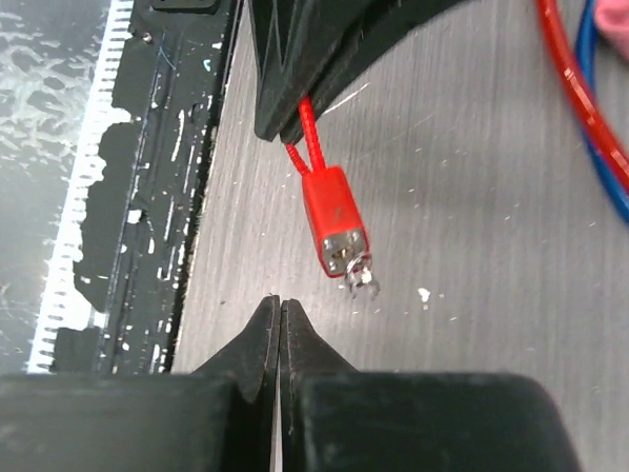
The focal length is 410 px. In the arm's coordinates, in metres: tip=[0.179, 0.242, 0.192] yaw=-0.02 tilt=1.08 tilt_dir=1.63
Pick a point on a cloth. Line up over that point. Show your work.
Cloth: at (611, 28)
Going straight down, the gripper lands at: (315, 326)
Error right in the picture ≈ 0.220 m
Error up in the picture ≈ 0.210 m
Picture right, in the arm's axes = (cos(yaw), sin(yaw)) = (cos(-0.02), sin(-0.02)) = (1.000, -0.020)
Picture up, in the arm's axes = (-sin(yaw), cos(yaw)) = (0.020, 1.000)
Move = error right × picture right + error up × picture up = 0.220 × (1.000, -0.020) + 0.210 × (0.020, 1.000) = (0.224, 0.206) m
Goal = tip + move = (0.179, 0.242) + (0.224, 0.206) = (0.403, 0.448) m
Length of the move = √(0.224² + 0.206²) = 0.304 m
Lined up already (within 0.02 m)? 0.304 ≥ 0.02, so no
